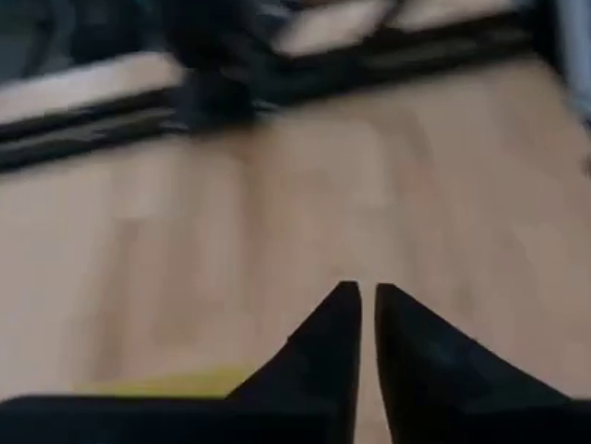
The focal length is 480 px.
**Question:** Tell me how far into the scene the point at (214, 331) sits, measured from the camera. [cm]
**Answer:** Estimated at 41.3 centimeters.

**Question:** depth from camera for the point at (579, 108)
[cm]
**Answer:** It's 45.6 centimeters away.

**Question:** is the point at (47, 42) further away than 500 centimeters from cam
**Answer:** No.

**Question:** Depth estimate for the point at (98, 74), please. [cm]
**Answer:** It's 69.6 centimeters away.

